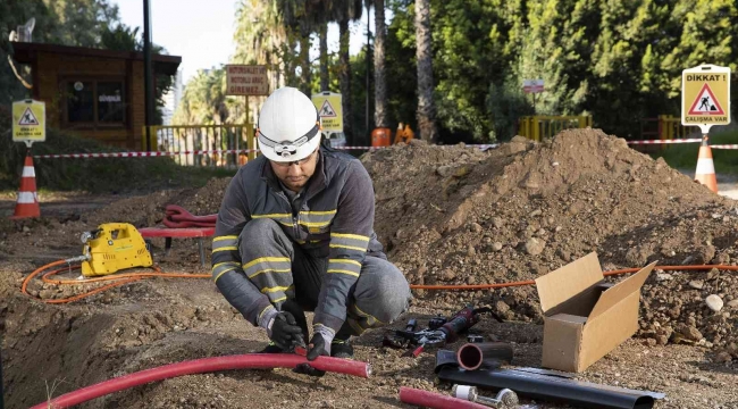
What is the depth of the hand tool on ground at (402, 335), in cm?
510.5
